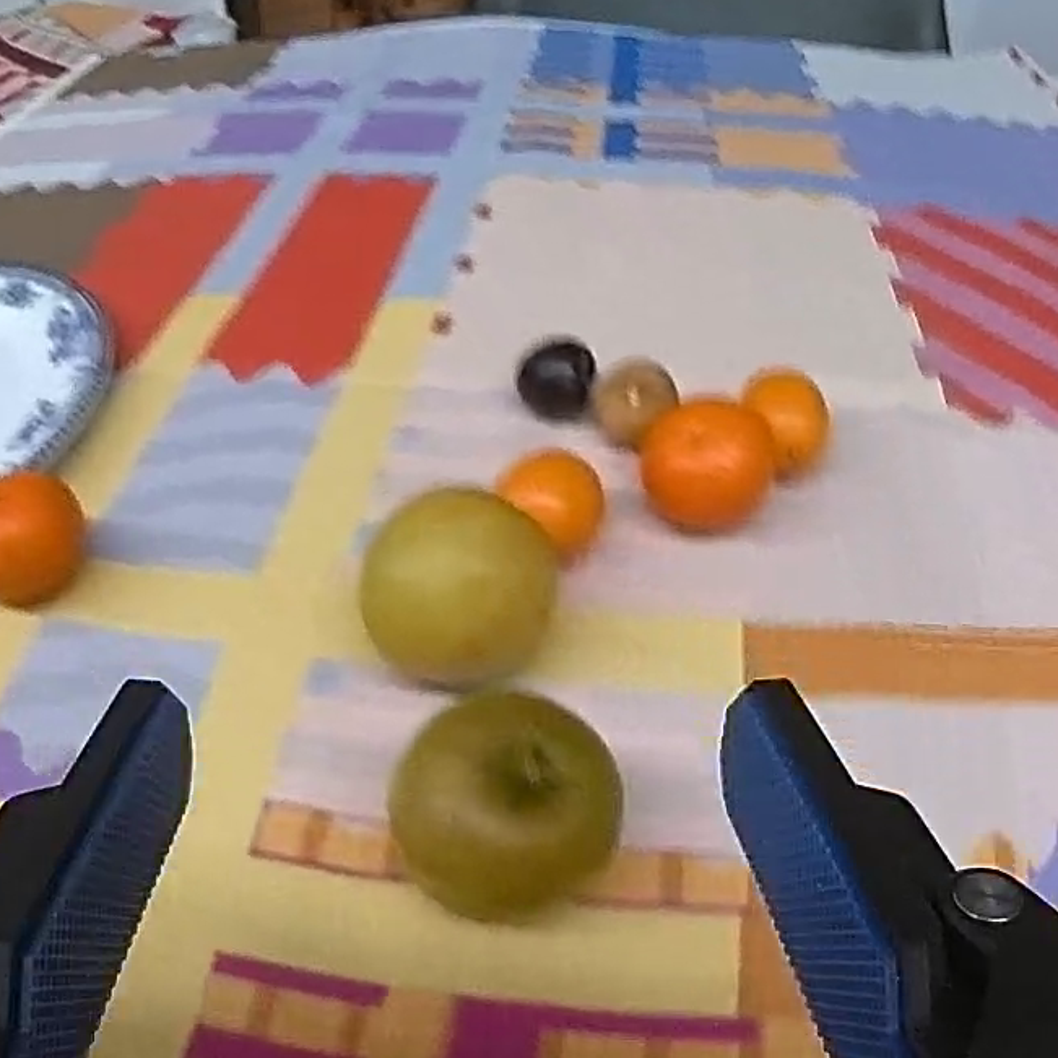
So in this shot, is the large green fruit @ (462, 571) right or left of the small orange @ (706, 454)?
left
Is the small orange @ (706, 454) narrow enough to fit in a gripper that opens to 3.1 inches?
yes
